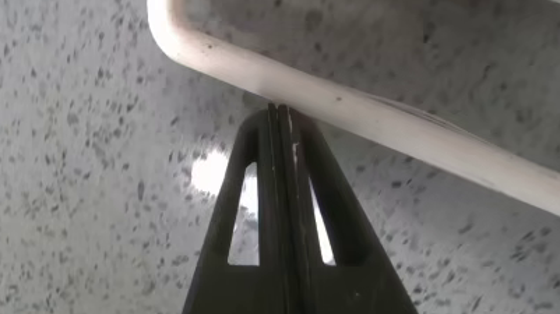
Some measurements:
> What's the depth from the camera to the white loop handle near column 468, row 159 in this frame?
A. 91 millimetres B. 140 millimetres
B
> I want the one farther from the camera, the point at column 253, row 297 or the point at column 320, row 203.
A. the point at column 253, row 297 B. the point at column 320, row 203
B
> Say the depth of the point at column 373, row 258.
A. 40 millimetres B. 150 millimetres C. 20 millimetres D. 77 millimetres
D
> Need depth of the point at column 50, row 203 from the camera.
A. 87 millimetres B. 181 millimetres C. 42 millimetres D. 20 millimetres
B
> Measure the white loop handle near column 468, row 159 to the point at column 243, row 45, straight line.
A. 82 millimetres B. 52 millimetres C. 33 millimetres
A
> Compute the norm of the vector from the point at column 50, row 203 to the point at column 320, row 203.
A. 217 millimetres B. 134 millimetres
B
